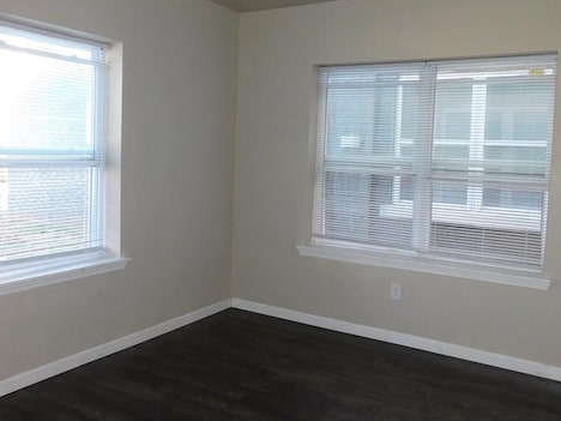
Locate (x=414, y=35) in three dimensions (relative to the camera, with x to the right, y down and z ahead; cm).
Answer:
(92, -121, 380)

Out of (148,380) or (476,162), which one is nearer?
(148,380)

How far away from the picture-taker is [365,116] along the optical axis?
13.5 ft

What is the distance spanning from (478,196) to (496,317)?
0.80 metres

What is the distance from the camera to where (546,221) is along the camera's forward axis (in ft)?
11.7

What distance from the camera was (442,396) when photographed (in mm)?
3232

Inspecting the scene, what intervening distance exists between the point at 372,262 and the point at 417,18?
5.74 feet

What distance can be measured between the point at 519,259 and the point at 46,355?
9.89 ft

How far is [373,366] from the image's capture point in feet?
11.9

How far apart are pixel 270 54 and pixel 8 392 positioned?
9.88 ft

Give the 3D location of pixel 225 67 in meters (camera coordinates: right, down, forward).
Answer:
(-0.45, -1.17, 4.39)

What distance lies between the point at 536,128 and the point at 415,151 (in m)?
0.77

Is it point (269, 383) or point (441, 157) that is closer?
point (269, 383)

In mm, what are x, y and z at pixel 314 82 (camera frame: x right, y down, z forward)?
(265, -1001, 4246)

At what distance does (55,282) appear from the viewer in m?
3.14

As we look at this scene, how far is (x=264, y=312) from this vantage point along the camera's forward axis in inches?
180

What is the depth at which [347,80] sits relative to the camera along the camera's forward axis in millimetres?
4163

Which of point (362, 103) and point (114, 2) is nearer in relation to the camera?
point (114, 2)

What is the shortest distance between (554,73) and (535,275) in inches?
50.0

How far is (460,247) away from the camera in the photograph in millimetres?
3882

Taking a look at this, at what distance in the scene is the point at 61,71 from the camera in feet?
10.3
